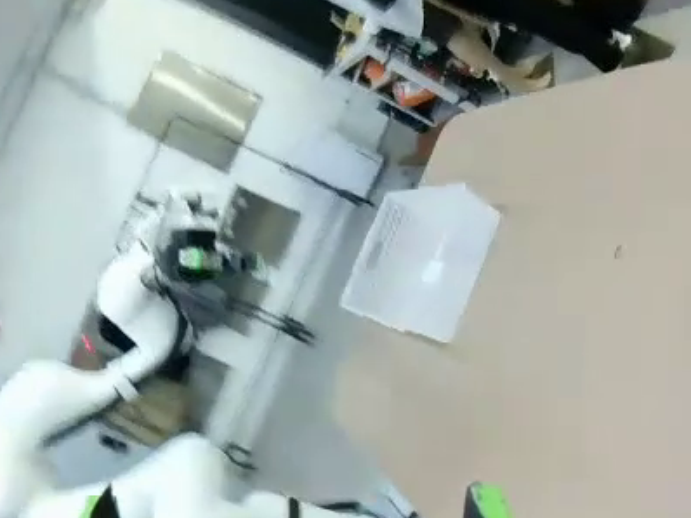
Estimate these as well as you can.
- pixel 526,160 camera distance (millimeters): 851
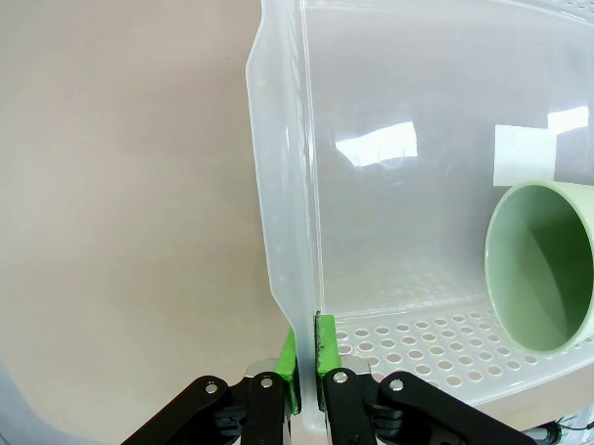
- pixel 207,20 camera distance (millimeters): 180
